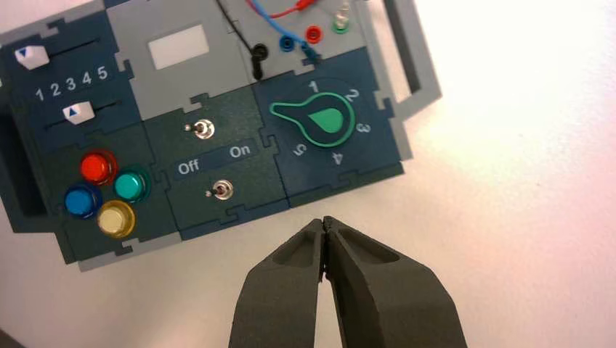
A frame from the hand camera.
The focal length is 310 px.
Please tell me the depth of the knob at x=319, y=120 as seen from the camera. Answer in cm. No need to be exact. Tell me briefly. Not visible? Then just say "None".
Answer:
I'd estimate 24 cm.
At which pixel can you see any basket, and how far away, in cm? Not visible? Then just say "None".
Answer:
None
